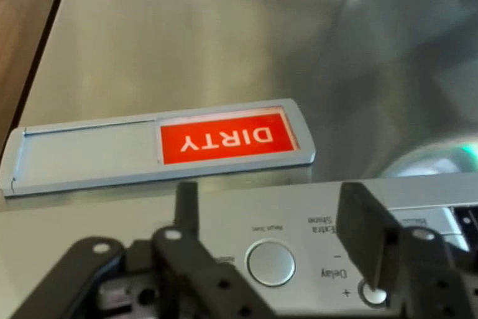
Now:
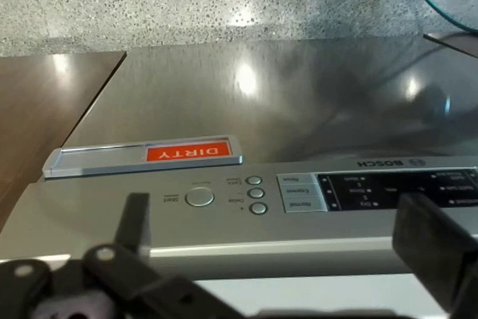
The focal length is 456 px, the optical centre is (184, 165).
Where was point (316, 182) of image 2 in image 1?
[456, 228]
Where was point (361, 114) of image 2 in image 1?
[458, 38]
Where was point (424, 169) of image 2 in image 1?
out of view
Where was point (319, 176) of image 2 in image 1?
[458, 213]
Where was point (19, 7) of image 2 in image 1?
out of view
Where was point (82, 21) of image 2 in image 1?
out of view
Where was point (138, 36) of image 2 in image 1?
out of view
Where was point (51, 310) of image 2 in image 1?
on the gripper
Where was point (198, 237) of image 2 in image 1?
out of view
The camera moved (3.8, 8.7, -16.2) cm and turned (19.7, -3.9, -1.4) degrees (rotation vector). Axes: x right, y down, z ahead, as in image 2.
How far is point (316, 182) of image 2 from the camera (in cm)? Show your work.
Same point in image 1: (456, 228)
Lens distortion: small
With the camera's turn undone = (456, 228) rotated by (-19.7, 3.9, 1.4) degrees = (534, 420)
Disparity in y = 420 - 182 = 238 px
Pixels from centre = 420 - 165 = 255 px
Depth = (focal length · move down - pixels from centre · move ahead) / disparity = (456 · 8.7 - 255 · (-16.2)) / 238 = (3967.2 - (-4131)) / 238 = 8098.2 / 238 = 34.0 cm
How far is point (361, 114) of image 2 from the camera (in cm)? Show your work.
Same point in image 1: (458, 38)
Lens distortion: small
With the camera's turn undone = (458, 38) rotated by (-19.7, 3.9, 1.4) degrees = (493, 203)
Disparity in x = 493 - 361 = 132 px
Pixels from centre = 493 - 184 = 309 px
Depth = (focal length · move right - pixels from centre · move ahead) / disparity = (456 · 3.8 - 309 · (-16.2)) / 132 = (1732.8 - (-5005.8)) / 132 = 6738.6 / 132 = 51.1 cm
